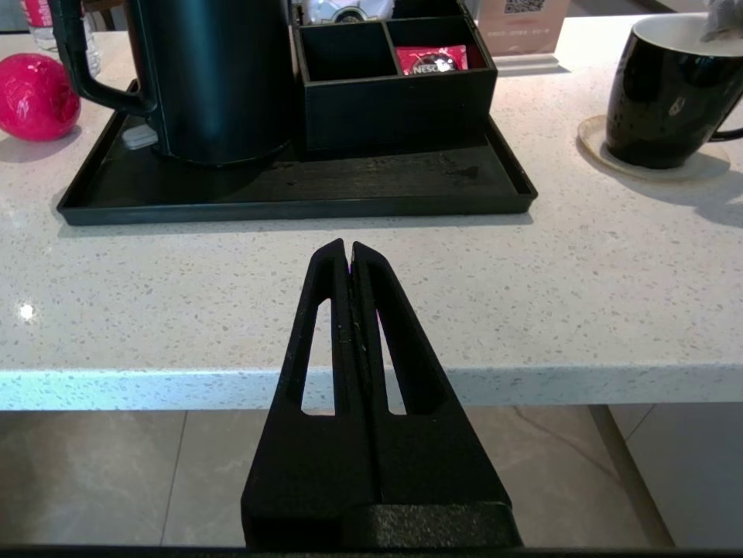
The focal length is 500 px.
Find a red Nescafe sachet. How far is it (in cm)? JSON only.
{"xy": [422, 59], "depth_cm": 46.3}
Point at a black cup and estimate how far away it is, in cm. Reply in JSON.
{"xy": [684, 78], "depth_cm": 35.5}
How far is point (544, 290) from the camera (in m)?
0.322
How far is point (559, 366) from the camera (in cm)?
28.1
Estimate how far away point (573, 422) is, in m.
1.160
